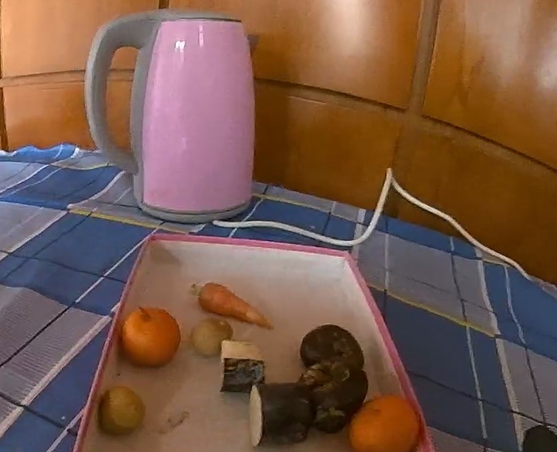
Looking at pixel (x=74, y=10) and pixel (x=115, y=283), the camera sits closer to pixel (x=115, y=283).
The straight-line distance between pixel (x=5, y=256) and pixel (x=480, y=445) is four hundred sixty millimetres.
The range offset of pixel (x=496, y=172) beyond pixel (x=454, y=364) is two hundred nineteen millimetres.
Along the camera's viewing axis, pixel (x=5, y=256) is three hundred fifty-one millimetres out.
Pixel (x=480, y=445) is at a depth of two hundred thirty-six millimetres.
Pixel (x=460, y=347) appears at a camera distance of three hundred forty-two millimetres.
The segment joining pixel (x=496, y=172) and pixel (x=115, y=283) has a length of five hundred twenty millimetres.
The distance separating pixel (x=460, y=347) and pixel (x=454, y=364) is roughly thirty-two millimetres.
